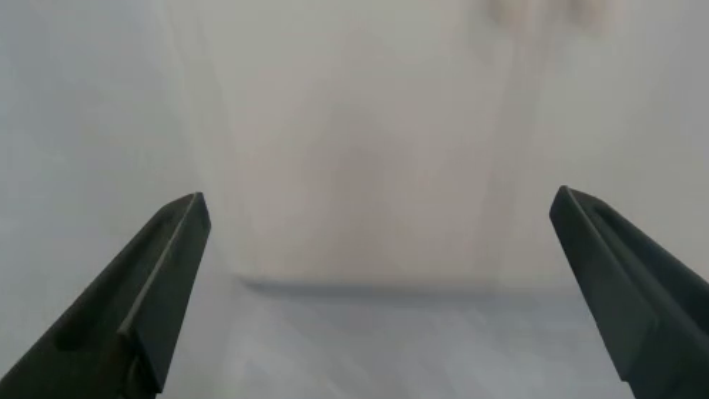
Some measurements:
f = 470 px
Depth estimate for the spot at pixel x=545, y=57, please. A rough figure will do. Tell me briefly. 0.52 m, roughly.
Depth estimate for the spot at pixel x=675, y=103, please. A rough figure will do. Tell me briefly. 0.54 m, roughly.
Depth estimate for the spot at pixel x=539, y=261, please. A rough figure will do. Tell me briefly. 0.73 m, roughly.
